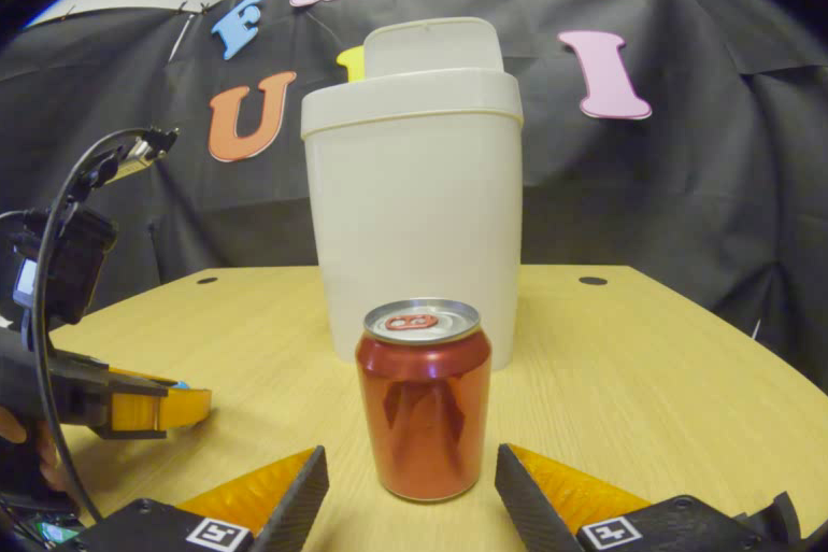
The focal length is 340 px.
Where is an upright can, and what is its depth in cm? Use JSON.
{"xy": [424, 397], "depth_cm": 14.0}
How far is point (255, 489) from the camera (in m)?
0.101
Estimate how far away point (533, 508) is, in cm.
9.3
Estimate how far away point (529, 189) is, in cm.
65.2
